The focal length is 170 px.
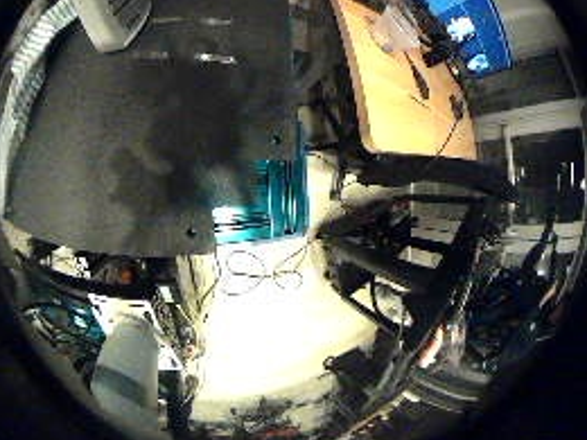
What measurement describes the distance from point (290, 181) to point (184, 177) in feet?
0.39

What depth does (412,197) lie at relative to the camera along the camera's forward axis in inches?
46.02

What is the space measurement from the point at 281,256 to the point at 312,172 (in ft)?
1.89

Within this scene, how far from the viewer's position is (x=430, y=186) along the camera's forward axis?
139.4 cm

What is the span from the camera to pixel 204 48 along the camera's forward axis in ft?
0.36

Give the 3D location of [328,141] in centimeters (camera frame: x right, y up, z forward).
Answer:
(25.4, 54.6, 108.9)

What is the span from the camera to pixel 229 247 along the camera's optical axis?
0.18 metres

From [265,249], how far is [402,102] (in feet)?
3.25

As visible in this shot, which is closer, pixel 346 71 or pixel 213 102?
pixel 213 102

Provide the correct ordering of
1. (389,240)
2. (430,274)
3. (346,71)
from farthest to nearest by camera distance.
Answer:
1. (389,240)
2. (346,71)
3. (430,274)

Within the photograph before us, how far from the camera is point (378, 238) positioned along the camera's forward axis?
3.745 feet

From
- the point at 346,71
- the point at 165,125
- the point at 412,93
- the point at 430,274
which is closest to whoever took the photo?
the point at 165,125

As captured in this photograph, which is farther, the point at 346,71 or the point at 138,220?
the point at 346,71

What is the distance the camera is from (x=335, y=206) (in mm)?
1183

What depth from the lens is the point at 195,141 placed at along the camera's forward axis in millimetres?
136

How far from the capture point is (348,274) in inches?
40.64

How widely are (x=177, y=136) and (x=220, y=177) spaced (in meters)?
0.06

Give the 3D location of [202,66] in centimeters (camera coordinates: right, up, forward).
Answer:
(-10.2, 15.7, 11.6)

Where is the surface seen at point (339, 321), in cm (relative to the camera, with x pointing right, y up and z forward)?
(42.9, -99.3, 153.1)

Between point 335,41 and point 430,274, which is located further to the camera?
point 430,274

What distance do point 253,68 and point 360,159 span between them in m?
0.81

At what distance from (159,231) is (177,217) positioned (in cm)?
2.4

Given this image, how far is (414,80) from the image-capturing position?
29.6 centimetres
